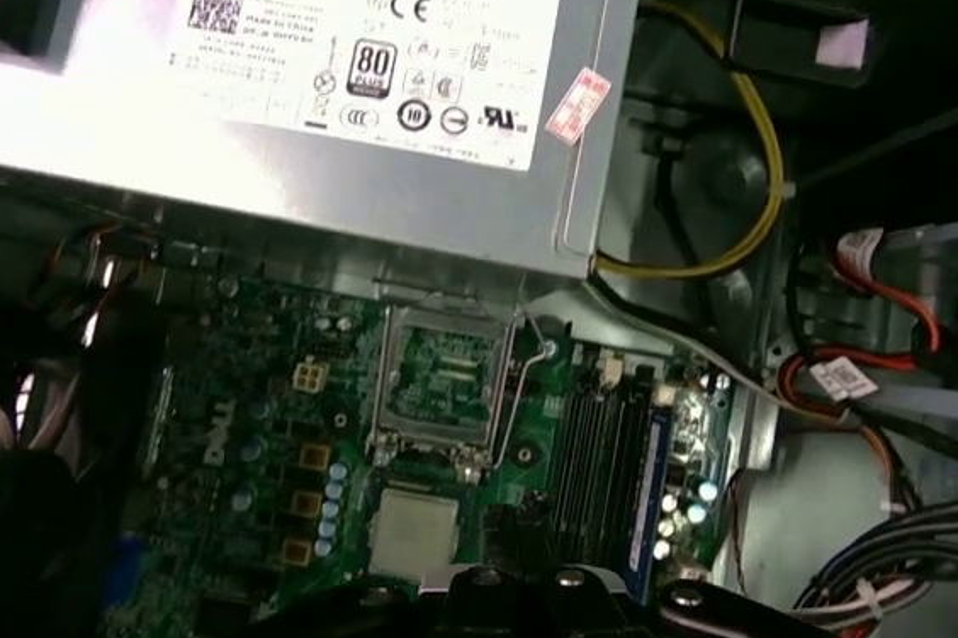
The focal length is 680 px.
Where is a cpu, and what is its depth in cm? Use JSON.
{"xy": [417, 530], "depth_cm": 26.1}
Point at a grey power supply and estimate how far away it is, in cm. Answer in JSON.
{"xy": [274, 56], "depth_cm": 13.7}
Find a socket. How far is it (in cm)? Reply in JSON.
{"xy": [444, 377], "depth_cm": 27.1}
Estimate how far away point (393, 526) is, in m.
0.260
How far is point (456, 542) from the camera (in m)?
0.263
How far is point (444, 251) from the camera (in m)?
0.135
